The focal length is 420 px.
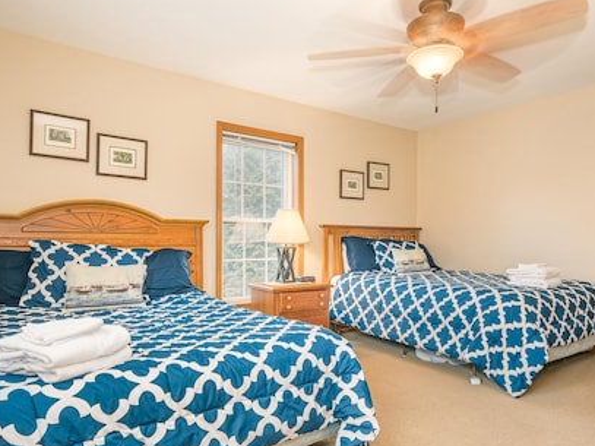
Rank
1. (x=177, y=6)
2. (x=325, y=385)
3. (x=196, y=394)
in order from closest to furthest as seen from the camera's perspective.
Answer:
1. (x=196, y=394)
2. (x=325, y=385)
3. (x=177, y=6)

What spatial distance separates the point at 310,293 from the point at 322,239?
950 millimetres

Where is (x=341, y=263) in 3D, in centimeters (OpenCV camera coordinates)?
(49, 45, 454)

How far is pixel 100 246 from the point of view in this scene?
9.59ft

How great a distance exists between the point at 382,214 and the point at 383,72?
1.97 m

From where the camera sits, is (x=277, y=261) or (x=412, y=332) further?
(x=277, y=261)

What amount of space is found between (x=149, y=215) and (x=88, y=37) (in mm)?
1335

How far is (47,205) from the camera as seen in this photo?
3.06 m

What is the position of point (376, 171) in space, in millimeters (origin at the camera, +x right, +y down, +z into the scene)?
(956, -608, 4960)

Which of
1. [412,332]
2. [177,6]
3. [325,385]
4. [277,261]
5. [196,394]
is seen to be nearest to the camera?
[196,394]

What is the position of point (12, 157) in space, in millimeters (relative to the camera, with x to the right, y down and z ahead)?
(-1939, -449, 3024)

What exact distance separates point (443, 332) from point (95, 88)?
10.6 ft

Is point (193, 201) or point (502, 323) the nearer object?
point (502, 323)

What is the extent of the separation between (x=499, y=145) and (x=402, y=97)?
1.28 meters

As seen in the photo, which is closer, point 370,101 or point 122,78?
point 122,78

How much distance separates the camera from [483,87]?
12.3ft

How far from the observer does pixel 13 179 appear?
303 centimetres

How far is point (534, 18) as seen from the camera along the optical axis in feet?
8.06

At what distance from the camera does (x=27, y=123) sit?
121 inches

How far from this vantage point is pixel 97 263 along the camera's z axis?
9.04ft

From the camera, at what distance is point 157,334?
1912 mm

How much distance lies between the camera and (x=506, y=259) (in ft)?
14.3

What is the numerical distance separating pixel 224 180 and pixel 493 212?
9.53ft
